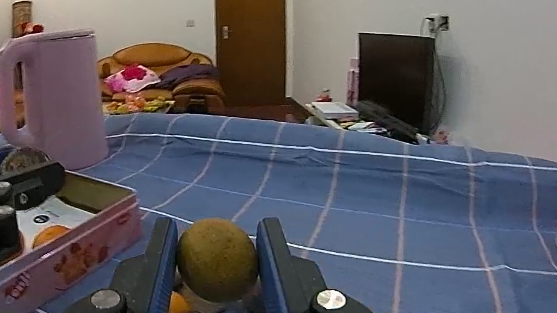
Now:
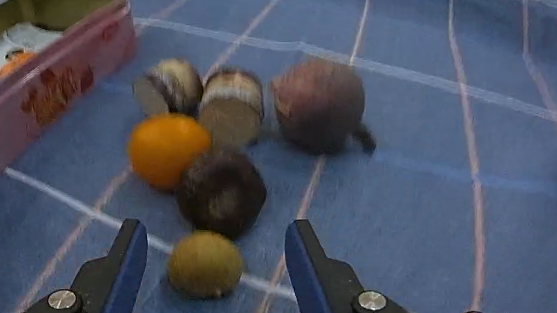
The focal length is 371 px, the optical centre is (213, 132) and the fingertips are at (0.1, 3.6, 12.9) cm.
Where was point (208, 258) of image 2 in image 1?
out of view
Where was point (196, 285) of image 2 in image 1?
out of view
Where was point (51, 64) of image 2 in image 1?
[78, 240]
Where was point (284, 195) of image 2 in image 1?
out of view
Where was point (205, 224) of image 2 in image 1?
out of view
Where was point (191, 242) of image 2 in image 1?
out of view
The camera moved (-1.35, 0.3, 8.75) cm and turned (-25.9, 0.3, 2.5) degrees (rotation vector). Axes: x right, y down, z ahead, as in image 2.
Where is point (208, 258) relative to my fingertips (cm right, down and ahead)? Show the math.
Same point in image 1: out of view, so can't triangulate
Estimated depth ≈ 12.5 cm
Right of the camera ≈ -0.2 cm
Down from the camera ≈ 4.4 cm
From the fingertips = (right, down, depth) - fingertips = (-0.2, 4.4, 12.5) - (0.1, 3.6, 12.9) = (-0.3, 0.8, -0.4) cm
Is that point where the fingertips would close? yes
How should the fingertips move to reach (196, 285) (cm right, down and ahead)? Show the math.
Same point in image 1: out of view, so can't triangulate
Estimated depth ≈ 12.5 cm
Right of the camera ≈ -0.6 cm
Down from the camera ≈ 5.5 cm
From the fingertips = (right, down, depth) - fingertips = (-0.6, 5.5, 12.5) - (0.1, 3.6, 12.9) = (-0.7, 1.9, -0.4) cm
Is that point where the fingertips would close? maybe
